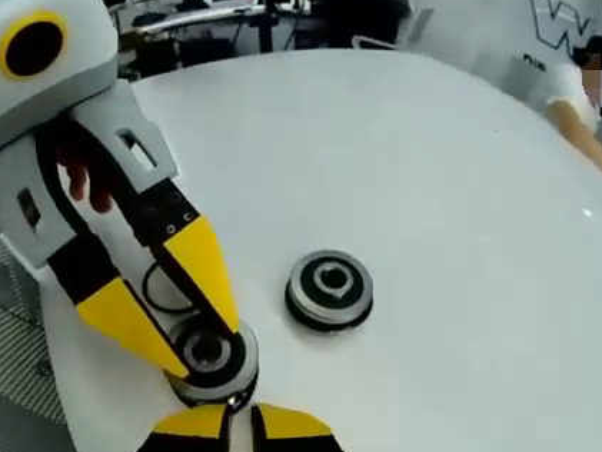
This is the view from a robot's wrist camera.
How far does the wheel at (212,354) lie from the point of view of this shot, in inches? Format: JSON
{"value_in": 4.3}
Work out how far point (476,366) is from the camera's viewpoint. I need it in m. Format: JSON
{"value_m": 0.134}
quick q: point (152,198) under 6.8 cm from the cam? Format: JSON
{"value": false}
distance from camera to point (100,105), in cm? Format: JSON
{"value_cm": 10.5}
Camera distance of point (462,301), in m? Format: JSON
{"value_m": 0.165}
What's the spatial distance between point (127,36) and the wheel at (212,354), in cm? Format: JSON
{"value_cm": 432.7}
